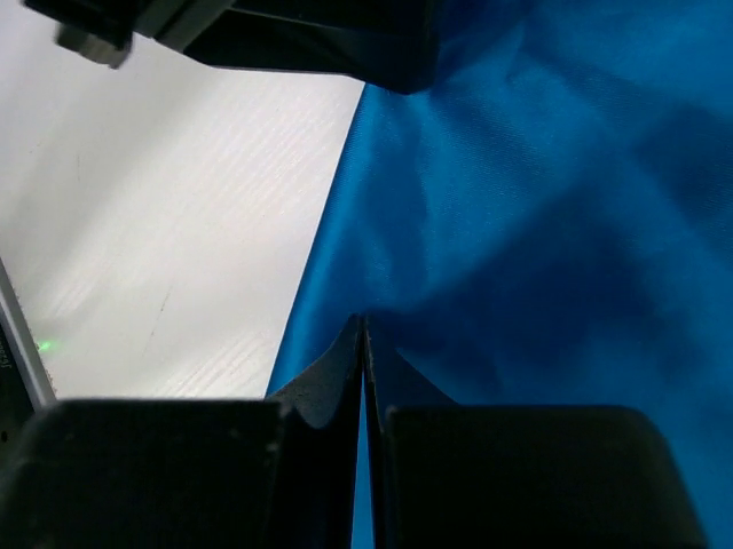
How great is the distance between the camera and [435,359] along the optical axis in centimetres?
14.4

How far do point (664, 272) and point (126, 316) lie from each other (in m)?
0.22

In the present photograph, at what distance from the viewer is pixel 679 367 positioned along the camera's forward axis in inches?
4.52

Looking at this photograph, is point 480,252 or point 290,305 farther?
point 290,305

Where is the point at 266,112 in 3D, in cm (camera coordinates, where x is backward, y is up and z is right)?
(-17.8, 6.4, -4.1)

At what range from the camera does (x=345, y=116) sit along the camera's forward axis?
0.533 ft

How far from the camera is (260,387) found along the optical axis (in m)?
0.18

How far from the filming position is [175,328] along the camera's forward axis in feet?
0.66

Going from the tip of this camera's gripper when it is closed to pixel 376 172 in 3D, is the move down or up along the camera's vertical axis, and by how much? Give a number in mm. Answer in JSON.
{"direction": "up", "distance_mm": 53}

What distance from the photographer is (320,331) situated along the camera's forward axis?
163mm

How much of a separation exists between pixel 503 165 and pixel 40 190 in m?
0.25

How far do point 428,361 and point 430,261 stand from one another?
0.107 feet

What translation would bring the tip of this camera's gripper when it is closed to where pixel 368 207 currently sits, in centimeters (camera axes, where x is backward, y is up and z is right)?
(-0.6, 4.1, 0.3)

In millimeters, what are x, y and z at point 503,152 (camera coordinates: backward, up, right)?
(-136, 37, 41)

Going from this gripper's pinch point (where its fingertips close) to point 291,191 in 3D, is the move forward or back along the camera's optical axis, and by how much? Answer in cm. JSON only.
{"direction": "forward", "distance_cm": 2.3}

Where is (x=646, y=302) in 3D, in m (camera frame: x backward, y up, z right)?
(-0.119, -0.008, 0.074)

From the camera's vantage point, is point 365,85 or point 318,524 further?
point 365,85

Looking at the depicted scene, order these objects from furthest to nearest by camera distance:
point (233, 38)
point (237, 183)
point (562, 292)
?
point (237, 183), point (562, 292), point (233, 38)

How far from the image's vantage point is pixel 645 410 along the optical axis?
0.388 feet

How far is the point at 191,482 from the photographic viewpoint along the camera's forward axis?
0.03 m

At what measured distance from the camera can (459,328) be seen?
0.463 ft

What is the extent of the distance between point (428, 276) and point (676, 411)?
7.6cm

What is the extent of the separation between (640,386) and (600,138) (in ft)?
0.22

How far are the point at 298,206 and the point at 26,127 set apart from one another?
19.8 centimetres

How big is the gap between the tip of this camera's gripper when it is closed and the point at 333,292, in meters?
0.02

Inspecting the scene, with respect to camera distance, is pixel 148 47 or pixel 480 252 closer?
pixel 480 252

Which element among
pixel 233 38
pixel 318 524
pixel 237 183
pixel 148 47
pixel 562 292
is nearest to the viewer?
pixel 318 524
